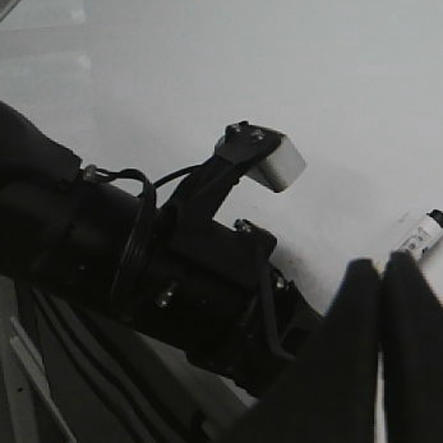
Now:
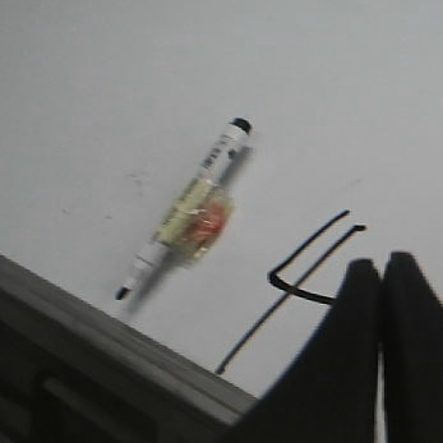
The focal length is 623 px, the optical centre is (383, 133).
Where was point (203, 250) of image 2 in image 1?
hidden
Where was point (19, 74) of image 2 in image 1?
[181, 114]
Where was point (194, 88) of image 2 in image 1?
[351, 166]
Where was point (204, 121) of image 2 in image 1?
[361, 211]
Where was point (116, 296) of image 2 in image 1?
hidden
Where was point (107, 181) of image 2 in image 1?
hidden
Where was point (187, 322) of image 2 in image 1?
out of view
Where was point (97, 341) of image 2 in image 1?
out of view
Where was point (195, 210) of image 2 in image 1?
hidden
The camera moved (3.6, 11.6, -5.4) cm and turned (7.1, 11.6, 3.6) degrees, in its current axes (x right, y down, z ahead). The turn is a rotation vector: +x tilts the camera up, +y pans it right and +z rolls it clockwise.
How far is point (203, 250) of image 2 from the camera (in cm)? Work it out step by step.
Match in image 1: hidden, so can't triangulate
Depth ≈ 39.1 cm
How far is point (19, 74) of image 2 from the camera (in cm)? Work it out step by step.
Match in image 1: (181, 114)
Lens distortion: too large to triangulate
Depth ≈ 56.1 cm
